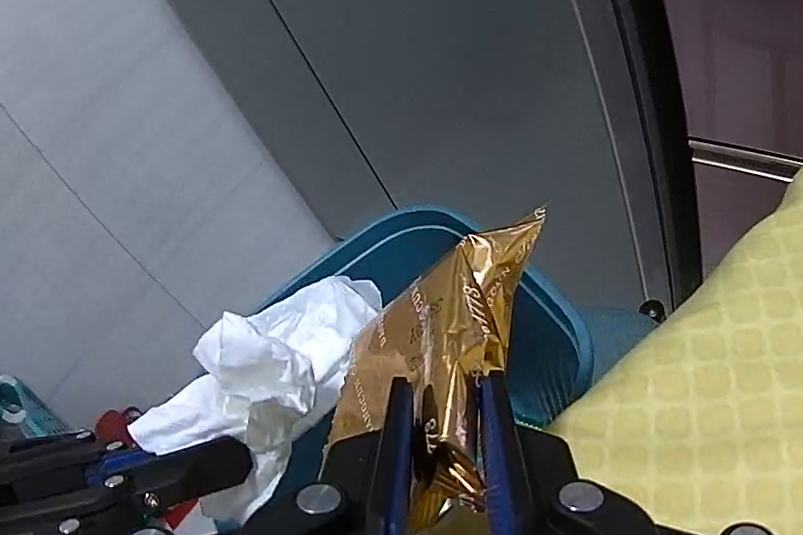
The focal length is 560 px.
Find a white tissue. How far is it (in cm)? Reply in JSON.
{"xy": [278, 367], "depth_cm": 18.2}
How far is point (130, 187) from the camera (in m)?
1.076
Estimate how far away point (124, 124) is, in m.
1.027
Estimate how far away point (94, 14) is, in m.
0.902
